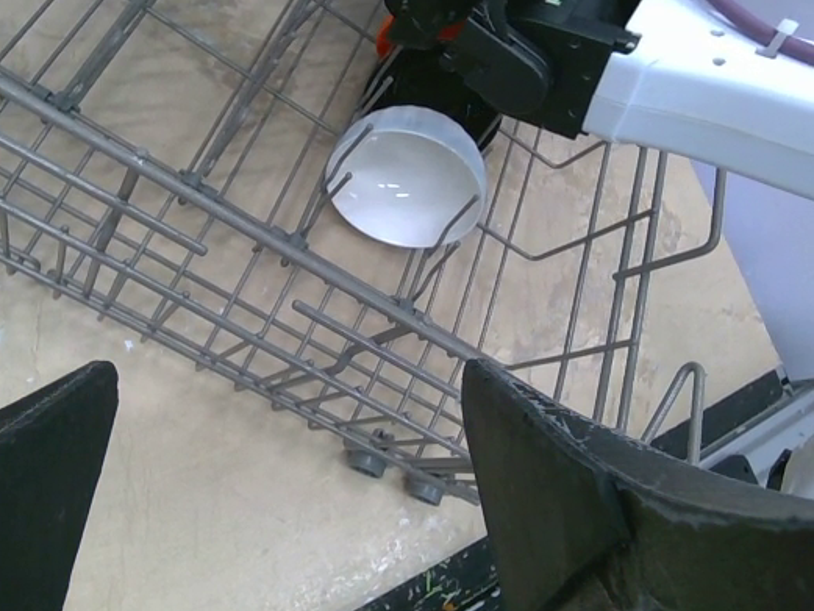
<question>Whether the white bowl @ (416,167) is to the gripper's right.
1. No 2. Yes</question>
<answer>2.</answer>
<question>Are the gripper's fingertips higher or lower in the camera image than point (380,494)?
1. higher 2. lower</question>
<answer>1.</answer>
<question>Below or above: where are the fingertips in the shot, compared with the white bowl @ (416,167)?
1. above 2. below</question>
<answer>2.</answer>
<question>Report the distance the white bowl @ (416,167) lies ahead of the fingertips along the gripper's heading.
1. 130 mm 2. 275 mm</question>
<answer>2.</answer>
